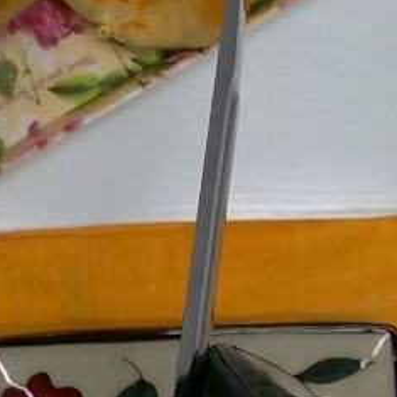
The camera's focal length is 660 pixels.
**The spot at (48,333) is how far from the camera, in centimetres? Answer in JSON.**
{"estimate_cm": 29.6}

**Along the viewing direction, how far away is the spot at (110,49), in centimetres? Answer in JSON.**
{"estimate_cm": 33.2}

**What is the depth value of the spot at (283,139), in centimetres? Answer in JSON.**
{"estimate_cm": 35.7}

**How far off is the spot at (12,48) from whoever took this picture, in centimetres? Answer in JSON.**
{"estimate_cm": 31.8}

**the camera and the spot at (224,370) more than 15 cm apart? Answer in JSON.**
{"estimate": false}

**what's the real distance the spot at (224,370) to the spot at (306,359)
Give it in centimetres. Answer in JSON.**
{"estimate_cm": 22.2}

